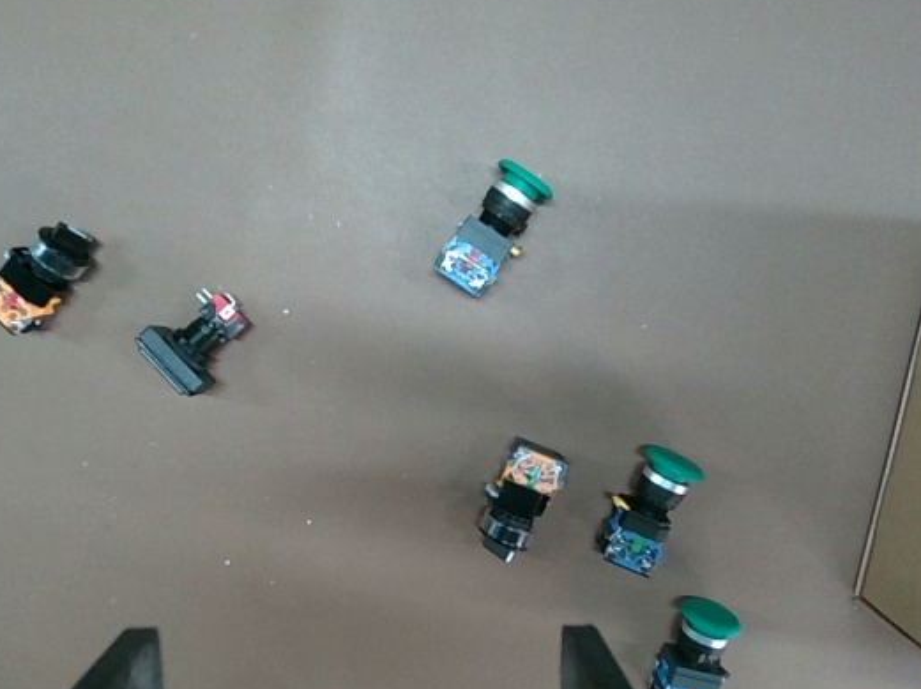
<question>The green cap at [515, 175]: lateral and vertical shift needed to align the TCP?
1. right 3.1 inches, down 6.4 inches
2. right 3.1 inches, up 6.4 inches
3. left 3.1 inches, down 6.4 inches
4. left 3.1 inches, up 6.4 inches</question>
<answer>2</answer>
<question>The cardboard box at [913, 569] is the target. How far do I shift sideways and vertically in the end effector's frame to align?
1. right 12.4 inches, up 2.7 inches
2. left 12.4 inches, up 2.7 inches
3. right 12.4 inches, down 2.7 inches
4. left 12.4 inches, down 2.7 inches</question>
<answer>3</answer>
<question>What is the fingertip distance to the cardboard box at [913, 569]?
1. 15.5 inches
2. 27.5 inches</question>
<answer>1</answer>
